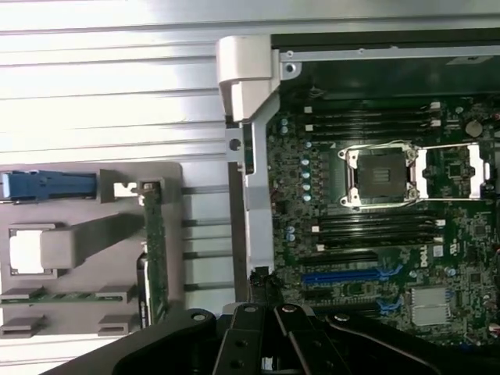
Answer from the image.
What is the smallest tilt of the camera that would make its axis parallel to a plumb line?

2°.

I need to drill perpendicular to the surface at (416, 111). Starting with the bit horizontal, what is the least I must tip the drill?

85°.

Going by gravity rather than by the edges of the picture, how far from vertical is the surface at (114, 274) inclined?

88°.

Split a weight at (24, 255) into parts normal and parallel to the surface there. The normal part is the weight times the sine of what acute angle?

87°.

